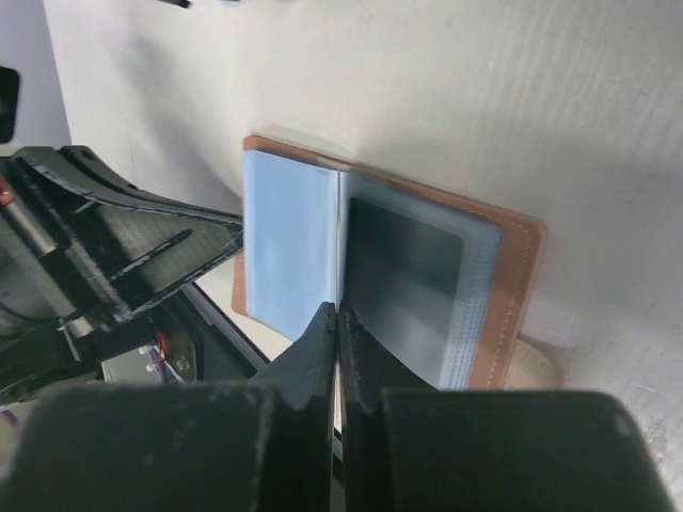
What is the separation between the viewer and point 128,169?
38.9cm

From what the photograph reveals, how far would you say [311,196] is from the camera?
0.181 m

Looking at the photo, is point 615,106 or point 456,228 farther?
point 456,228

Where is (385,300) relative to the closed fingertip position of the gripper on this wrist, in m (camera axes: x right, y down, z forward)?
(0.018, -0.002, 0.016)

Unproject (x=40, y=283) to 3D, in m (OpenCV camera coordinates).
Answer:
(-0.151, 0.011, 0.205)

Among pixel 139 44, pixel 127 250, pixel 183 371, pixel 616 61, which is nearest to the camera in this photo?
pixel 616 61

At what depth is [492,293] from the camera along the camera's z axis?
0.137 meters

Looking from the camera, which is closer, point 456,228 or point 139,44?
point 456,228

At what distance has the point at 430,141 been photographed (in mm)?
145

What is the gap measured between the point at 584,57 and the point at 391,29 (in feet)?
0.215

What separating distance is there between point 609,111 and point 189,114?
24.0cm

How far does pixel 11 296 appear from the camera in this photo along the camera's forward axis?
219mm

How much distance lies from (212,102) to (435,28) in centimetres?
15.4

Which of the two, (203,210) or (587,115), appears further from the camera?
(203,210)

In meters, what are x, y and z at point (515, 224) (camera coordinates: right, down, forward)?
(0.054, -0.012, 0.129)

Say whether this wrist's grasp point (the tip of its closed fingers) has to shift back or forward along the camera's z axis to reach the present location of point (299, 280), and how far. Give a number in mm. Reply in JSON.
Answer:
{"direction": "forward", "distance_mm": 52}

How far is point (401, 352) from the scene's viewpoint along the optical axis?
16.5cm

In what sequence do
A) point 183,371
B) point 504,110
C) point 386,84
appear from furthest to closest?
point 183,371 > point 386,84 > point 504,110

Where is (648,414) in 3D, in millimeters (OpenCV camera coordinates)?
(87, 44, 118)

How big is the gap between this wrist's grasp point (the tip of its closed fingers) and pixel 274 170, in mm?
81

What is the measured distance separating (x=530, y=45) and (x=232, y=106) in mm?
163

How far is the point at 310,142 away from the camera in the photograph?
19.1 centimetres

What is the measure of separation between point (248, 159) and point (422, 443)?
0.194 m

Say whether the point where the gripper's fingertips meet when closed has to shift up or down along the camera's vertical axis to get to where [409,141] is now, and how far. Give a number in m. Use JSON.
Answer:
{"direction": "up", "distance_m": 0.062}

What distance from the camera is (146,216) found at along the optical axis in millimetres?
220

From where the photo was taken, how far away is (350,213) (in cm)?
16.9
